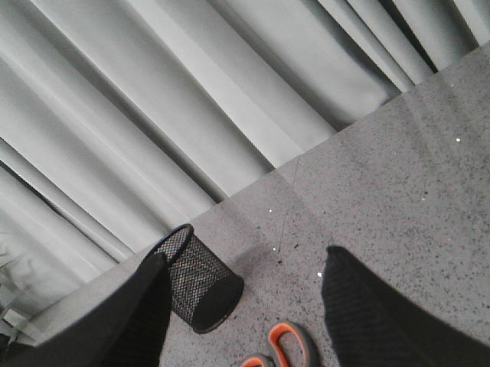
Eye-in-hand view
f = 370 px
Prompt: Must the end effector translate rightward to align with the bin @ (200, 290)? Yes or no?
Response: No

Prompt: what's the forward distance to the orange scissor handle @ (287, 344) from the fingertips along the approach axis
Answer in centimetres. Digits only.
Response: 15.6

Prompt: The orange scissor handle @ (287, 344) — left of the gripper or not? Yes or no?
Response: No

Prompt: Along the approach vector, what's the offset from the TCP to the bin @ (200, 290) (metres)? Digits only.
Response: 0.238

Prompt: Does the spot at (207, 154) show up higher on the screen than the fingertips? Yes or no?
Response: Yes

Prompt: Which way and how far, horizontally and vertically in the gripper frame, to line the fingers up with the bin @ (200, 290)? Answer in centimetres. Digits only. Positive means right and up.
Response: -4.8, -18.8

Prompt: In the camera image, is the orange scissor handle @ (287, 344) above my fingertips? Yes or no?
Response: No

